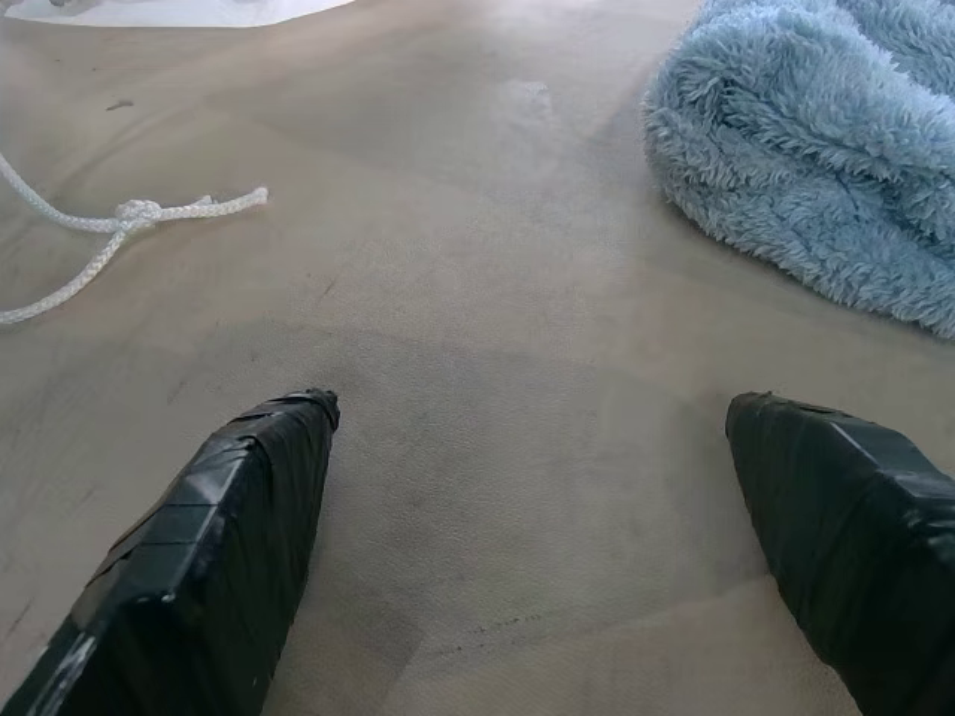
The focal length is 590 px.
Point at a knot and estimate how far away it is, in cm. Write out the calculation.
Pixel: (141, 212)
Edge pixels: (117, 214), (161, 214)
Apparent span = 161 - 117 = 44 px
Physical span ~ 1.2 cm
Depth = focal length * physical span / apparent span = 590 * 1.2 / 44 = 16.1 cm
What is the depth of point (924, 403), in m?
0.109
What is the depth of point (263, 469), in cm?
7.1
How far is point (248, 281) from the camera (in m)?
0.139
